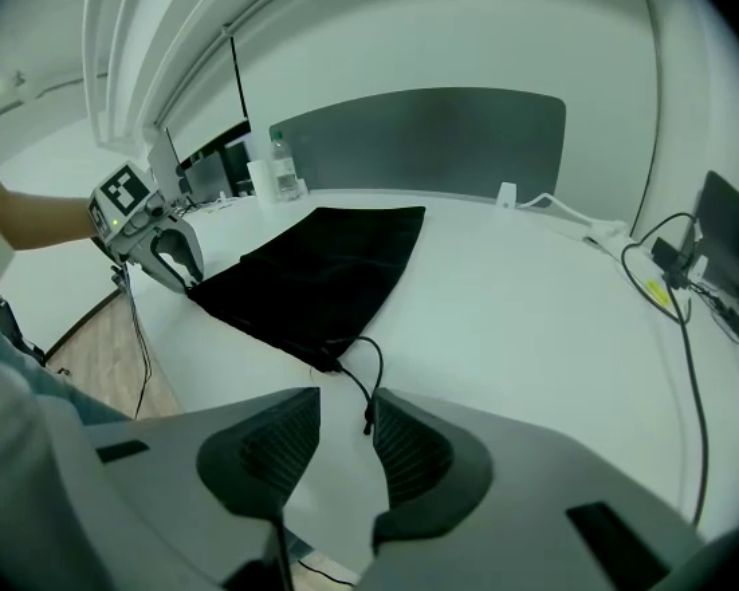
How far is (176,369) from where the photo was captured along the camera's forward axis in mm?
138

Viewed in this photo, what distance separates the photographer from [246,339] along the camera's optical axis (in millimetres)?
166

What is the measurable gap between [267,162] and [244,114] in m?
0.761

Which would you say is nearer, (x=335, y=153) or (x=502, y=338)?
(x=502, y=338)

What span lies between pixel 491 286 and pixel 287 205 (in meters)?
0.572

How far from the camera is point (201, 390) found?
125 millimetres

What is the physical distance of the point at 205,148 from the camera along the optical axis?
111.7cm

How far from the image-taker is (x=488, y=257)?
9.74 inches

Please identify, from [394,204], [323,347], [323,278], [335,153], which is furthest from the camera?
[335,153]

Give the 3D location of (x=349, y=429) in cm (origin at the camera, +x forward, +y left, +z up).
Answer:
(11.0, 1.1, -8.1)

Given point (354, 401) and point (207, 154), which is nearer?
point (354, 401)

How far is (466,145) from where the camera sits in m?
0.361

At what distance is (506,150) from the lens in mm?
330

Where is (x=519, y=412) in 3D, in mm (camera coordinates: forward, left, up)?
(108, -99, -76)

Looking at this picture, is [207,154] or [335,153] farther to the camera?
[207,154]

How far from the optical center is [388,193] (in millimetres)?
516

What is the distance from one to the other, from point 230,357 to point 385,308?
14.9 centimetres

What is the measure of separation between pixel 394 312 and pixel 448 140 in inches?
16.91

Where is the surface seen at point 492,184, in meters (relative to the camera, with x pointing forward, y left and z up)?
(0.389, -0.281, 0.246)

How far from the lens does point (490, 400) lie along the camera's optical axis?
0.118 metres

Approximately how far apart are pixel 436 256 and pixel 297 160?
1.929 ft

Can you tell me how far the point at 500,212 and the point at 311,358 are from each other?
45.6 centimetres

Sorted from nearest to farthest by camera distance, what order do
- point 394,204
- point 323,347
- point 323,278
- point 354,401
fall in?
point 354,401 < point 323,347 < point 323,278 < point 394,204
